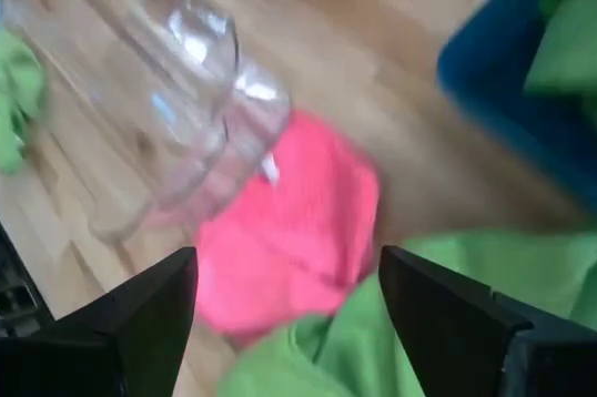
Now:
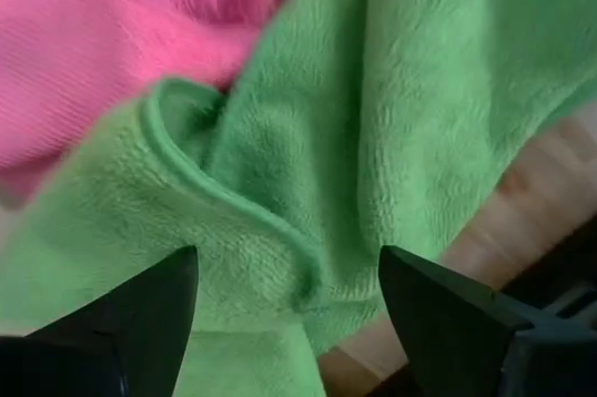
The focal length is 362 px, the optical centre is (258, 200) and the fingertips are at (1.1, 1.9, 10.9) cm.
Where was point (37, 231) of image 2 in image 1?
[247, 368]
